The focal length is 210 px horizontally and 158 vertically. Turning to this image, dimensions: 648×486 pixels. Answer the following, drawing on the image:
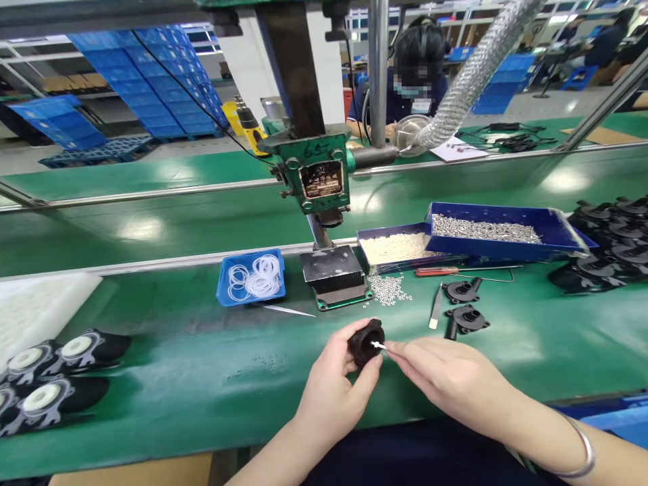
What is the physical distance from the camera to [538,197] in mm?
1005

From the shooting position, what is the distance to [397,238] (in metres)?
0.485

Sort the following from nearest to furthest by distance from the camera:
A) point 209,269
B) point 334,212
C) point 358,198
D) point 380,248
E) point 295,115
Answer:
point 295,115, point 334,212, point 380,248, point 209,269, point 358,198

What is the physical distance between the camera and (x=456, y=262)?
0.446 m

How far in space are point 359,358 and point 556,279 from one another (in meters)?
0.444

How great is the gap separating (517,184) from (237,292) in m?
1.203

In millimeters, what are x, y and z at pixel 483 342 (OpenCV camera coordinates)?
(262, 216, 316)

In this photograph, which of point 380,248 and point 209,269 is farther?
point 209,269

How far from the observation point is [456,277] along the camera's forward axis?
41.7 cm

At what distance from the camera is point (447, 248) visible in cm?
38.6

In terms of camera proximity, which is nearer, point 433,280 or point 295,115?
point 295,115

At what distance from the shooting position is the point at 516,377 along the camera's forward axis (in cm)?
28.1

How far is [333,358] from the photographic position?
0.706ft

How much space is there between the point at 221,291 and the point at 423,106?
4.272ft

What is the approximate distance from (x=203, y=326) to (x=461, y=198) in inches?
41.80

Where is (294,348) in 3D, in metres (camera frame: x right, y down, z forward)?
(-0.048, 0.240, 0.362)

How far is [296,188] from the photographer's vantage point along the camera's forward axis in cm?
19.9

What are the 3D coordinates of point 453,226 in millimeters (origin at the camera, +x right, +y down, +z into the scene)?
(268, -46, 413)

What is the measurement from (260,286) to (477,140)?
1.142 metres

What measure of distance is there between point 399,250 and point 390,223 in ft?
1.699

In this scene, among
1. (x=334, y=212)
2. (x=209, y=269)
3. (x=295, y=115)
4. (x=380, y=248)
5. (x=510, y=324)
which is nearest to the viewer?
(x=295, y=115)

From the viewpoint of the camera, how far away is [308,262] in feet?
1.194

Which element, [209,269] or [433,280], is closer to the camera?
[433,280]
